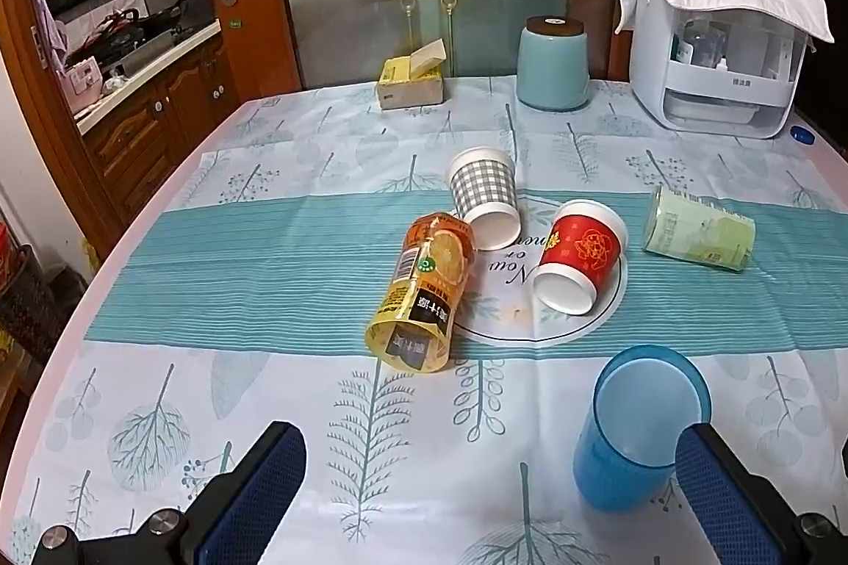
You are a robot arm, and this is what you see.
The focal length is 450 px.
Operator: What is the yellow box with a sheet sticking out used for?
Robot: Dispensing tissues
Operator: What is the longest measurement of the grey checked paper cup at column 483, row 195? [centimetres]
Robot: about 10.5 cm
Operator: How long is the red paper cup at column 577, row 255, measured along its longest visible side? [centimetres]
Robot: about 9.9 cm
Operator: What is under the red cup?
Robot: A tablecloth with a round printed design
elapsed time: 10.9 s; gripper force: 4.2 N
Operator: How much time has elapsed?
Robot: 10.9 s
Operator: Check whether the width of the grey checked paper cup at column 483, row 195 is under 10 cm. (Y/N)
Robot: Y
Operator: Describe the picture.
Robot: A two-fingered gripper reaches over a table with a leaf-patterned cloth, holding several cups, an orange-labelled bottle, a tissue box and a teal canister.
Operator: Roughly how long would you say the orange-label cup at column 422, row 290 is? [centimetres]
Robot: about 13.3 cm
